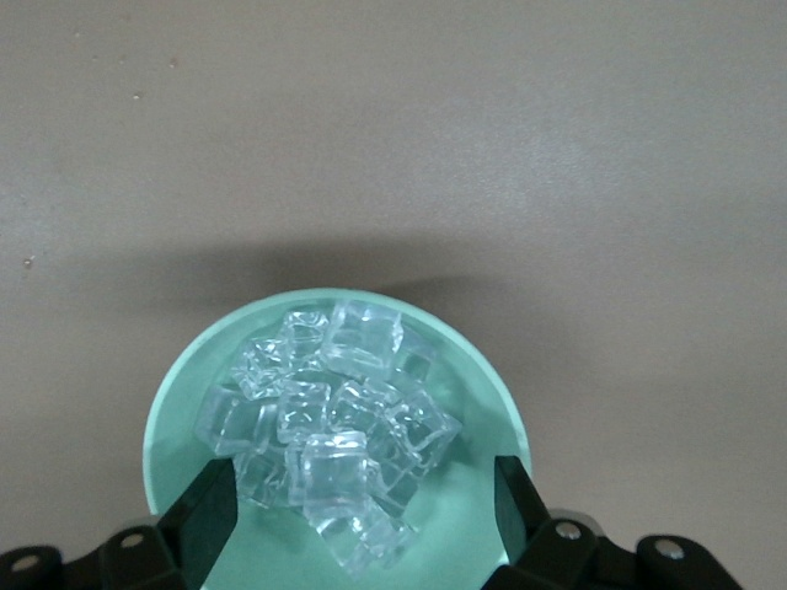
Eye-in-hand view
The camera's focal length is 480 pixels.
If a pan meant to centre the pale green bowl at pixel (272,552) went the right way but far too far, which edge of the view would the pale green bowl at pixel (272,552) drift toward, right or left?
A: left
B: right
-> B
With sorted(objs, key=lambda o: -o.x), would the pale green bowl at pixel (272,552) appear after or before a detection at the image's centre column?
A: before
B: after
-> B
